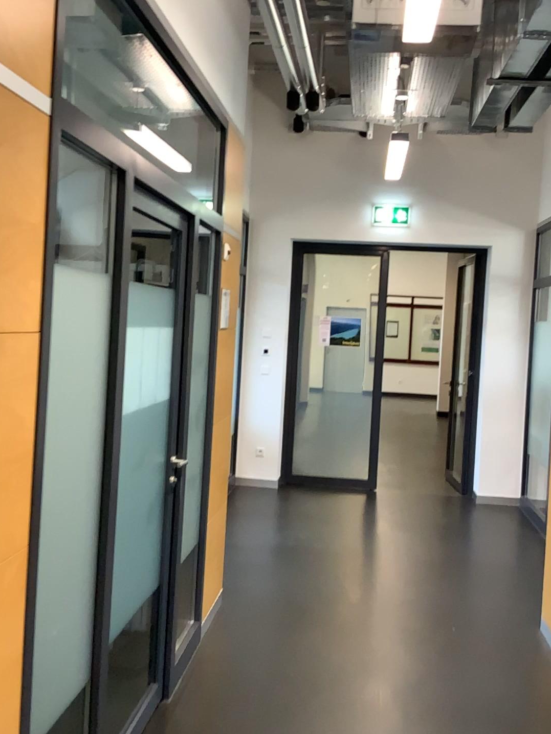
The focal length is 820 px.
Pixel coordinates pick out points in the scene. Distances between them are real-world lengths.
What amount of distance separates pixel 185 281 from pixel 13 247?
2.18 meters

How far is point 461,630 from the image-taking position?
14.4 ft

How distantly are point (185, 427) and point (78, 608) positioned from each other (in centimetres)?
172

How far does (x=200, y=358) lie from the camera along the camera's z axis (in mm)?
3998

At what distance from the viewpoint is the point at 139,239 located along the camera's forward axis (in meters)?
4.02

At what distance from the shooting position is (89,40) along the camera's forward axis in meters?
4.45

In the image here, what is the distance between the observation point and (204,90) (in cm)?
346

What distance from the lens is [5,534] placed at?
180 cm

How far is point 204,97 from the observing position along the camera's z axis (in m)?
3.53

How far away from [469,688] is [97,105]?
3448 millimetres

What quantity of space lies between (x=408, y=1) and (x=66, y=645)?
2506 mm

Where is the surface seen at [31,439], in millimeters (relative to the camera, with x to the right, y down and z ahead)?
(-557, 164, 1895)

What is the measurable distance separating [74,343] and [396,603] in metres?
3.12

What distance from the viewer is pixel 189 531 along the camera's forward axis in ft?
13.3

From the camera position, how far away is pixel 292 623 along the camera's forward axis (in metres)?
4.42

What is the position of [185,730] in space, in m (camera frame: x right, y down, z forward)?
(-0.35, 1.42, 3.28)

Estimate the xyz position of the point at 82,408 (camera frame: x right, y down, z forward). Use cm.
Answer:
(-55, 12, 235)

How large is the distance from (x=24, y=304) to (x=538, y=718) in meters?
2.86
